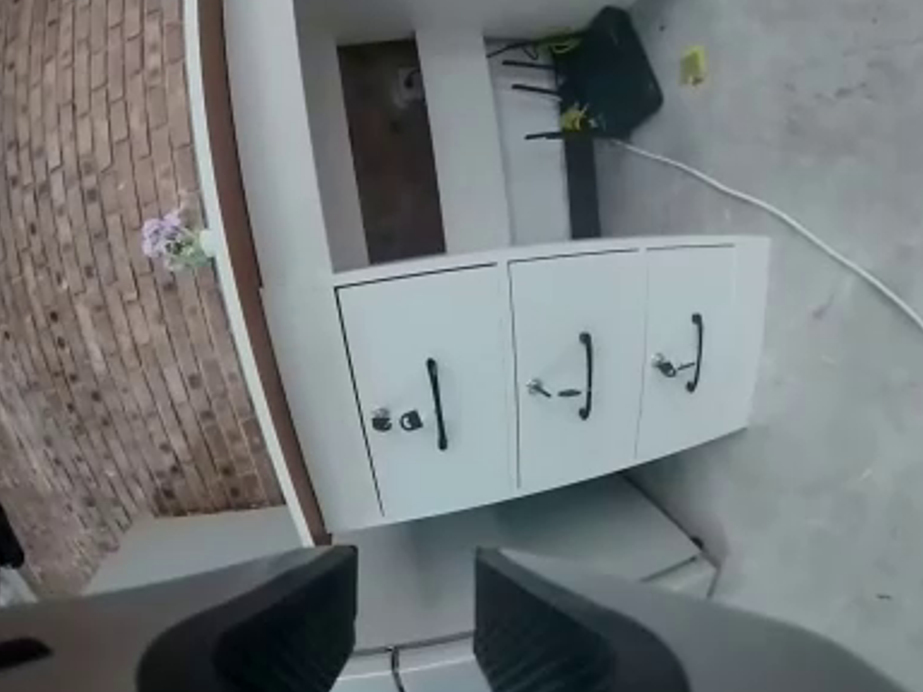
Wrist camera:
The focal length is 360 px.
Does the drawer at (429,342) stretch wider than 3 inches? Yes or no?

Yes

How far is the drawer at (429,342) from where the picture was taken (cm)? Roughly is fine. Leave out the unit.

39

